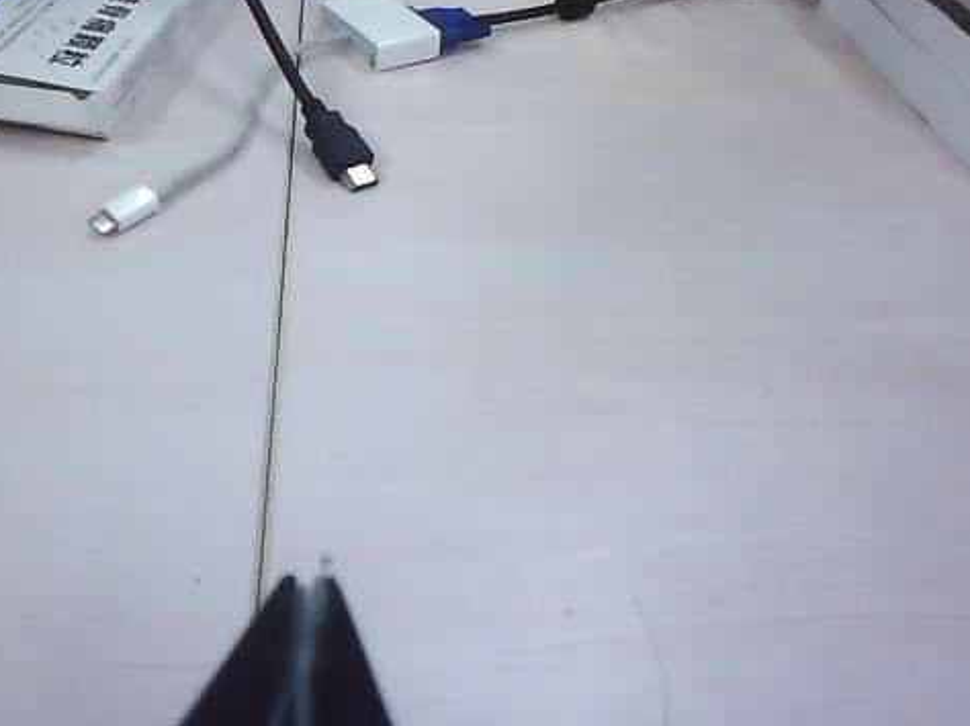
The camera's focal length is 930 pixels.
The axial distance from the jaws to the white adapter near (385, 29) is 15.8 in.
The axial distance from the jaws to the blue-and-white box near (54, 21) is 14.0 in.
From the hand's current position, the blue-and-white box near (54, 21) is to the left.
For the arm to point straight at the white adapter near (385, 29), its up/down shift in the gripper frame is 2.3 in down.
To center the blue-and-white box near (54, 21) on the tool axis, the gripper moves 6.0 in left and 1.6 in down.
